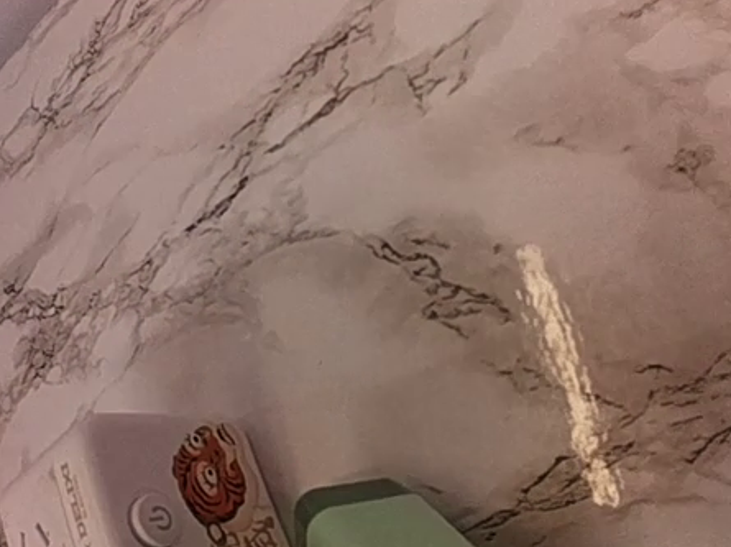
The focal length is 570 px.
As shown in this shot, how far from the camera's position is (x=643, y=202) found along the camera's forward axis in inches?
4.54

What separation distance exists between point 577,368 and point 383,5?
12.1cm

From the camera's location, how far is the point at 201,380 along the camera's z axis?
6.74 inches

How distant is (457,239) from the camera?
137 mm

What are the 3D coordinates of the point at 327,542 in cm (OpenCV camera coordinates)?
(-0.7, 4.8, 9.4)

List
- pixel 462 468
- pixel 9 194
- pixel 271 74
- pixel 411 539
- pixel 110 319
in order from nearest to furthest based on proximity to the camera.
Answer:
pixel 411 539, pixel 462 468, pixel 271 74, pixel 110 319, pixel 9 194

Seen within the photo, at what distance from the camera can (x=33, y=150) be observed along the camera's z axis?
271 mm

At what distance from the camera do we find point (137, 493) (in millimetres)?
112

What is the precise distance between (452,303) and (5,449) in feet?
0.790

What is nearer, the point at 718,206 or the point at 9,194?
the point at 718,206

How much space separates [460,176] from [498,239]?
1.9 cm

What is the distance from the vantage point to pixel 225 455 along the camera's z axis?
0.465 ft

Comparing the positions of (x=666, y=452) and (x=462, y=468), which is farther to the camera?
(x=462, y=468)

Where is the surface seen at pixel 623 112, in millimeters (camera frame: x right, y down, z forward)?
(60, -39, 121)

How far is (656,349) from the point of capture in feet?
0.355

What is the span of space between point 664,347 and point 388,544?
0.069 m

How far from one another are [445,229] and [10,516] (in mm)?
139

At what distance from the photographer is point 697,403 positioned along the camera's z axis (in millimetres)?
102

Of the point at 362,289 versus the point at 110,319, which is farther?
the point at 110,319

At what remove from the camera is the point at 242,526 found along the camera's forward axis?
131 mm

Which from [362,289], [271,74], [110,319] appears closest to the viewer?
[362,289]

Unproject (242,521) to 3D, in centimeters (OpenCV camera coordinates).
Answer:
(-3.1, 6.2, 13.2)

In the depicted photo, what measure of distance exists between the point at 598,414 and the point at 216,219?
12.9cm
